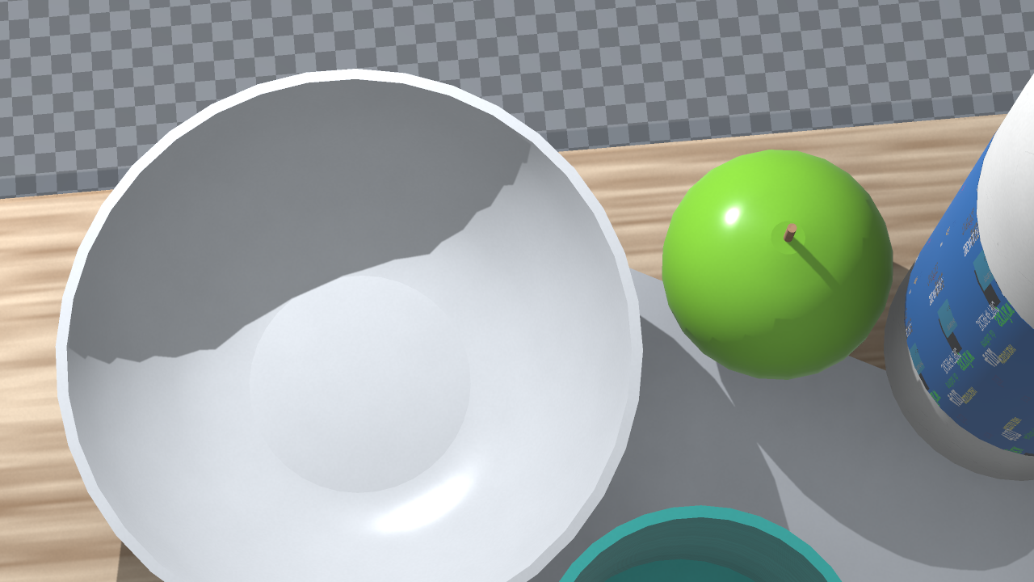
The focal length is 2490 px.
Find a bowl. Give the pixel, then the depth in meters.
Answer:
(349, 340), 0.714 meters

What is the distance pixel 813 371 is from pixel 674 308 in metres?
0.04

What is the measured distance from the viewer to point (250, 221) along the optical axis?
2.333 ft

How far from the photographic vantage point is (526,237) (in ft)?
2.31

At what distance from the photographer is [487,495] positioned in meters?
0.70

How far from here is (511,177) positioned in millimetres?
696

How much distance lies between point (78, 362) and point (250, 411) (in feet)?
0.19

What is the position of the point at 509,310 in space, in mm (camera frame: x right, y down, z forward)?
(-2, 6, 711)

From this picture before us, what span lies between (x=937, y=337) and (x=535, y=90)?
106.6 centimetres

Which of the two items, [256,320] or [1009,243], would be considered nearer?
[1009,243]

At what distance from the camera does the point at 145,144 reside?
1.68 metres

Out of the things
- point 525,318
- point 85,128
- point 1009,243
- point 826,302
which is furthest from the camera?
point 85,128

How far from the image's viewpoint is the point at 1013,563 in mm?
703

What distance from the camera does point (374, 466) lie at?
0.71m

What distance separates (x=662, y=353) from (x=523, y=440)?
0.163 ft

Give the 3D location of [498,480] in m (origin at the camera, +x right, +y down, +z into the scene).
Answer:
(-0.005, 0.053, 0.698)

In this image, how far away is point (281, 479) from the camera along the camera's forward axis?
704 mm

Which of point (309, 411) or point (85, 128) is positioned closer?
point (309, 411)
